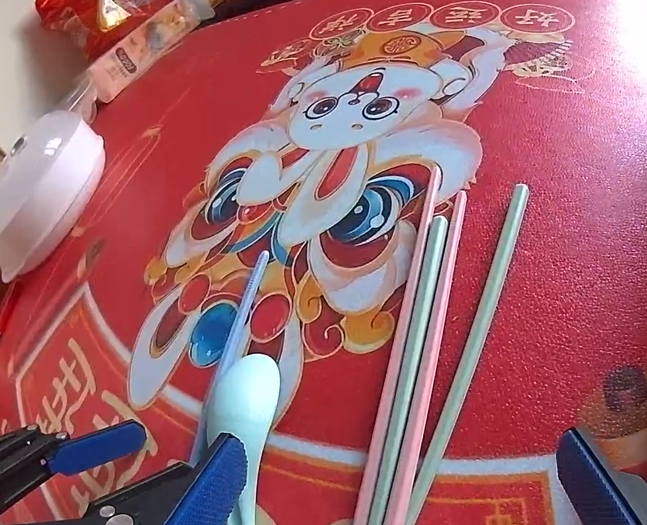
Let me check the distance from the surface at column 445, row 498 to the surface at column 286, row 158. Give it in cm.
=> Estimated: 24.2cm.
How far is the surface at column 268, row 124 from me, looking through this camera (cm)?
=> The surface at column 268, row 124 sits about 33.4cm away.
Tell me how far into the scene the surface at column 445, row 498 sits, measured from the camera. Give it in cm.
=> The surface at column 445, row 498 sits about 13.1cm away.
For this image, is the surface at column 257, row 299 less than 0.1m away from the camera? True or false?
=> false
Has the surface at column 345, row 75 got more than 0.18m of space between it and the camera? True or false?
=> true
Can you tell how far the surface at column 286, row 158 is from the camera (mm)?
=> Around 292mm.
